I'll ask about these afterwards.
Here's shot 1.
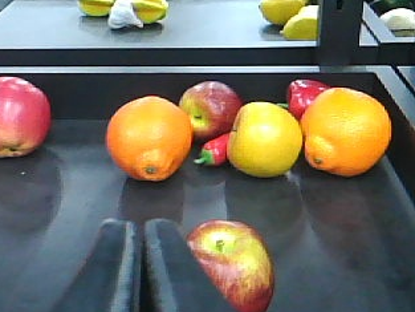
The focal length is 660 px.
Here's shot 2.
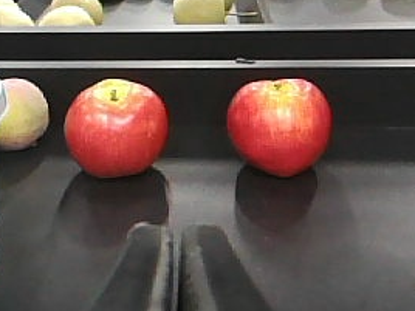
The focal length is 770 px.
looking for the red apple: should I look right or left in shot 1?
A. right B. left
B. left
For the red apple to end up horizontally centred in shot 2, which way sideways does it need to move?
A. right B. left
B. left
